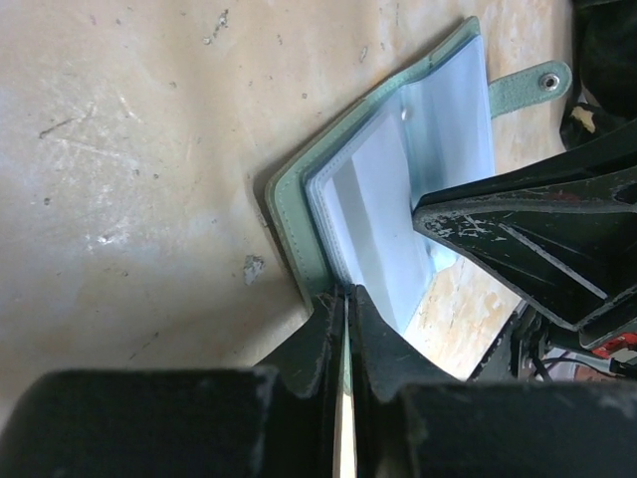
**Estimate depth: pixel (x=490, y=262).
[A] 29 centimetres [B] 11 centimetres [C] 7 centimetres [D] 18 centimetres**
[D]

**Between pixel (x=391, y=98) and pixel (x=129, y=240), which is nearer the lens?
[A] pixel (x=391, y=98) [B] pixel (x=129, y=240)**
[B]

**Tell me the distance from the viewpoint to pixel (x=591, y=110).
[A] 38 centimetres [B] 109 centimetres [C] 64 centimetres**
[A]

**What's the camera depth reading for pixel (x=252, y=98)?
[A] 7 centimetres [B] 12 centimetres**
[B]

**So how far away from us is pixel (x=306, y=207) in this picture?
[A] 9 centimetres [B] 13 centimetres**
[B]

